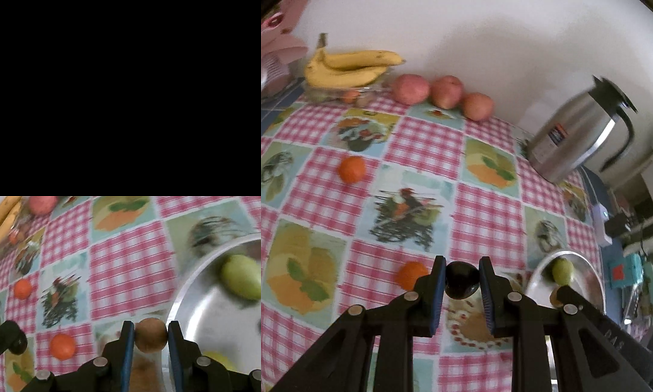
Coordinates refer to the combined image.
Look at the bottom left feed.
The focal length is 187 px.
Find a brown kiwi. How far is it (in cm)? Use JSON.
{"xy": [151, 333], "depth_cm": 11.5}
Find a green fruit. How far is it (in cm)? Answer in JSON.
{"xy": [242, 277], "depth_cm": 15.7}
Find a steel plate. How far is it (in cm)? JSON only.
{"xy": [180, 295], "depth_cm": 17.4}
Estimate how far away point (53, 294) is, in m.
0.272
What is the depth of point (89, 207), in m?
0.321
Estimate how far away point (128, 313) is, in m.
0.217
